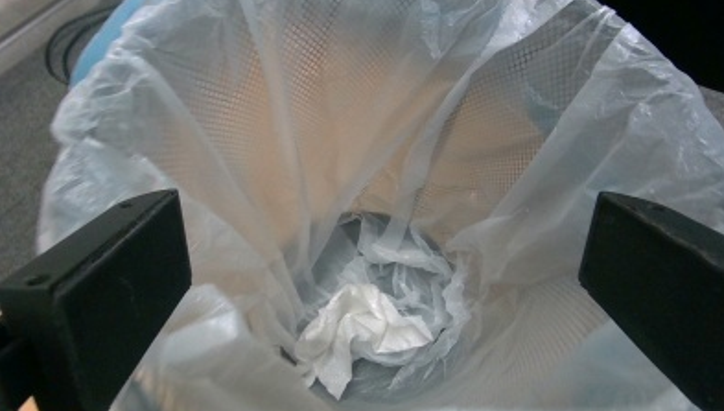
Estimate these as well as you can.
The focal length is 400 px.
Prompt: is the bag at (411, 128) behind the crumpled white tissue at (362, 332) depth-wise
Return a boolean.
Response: False

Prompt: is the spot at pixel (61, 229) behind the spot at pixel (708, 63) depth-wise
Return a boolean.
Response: False

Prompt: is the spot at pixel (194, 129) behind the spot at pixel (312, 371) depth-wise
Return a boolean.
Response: False

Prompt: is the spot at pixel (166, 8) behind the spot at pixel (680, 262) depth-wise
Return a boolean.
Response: True

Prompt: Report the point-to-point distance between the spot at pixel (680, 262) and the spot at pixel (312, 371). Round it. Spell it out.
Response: Twelve inches

